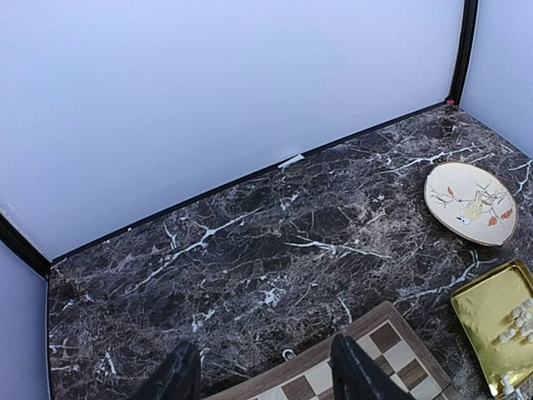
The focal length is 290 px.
**How far ahead of your fingertips is the gold tray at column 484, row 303, counting only the way the gripper faces?
(A) 24 centimetres (B) 16 centimetres (C) 11 centimetres**
B

**Give the lateral move that would center the gripper on the gold tray.
(A) 33 centimetres to the right (B) 33 centimetres to the left**
A

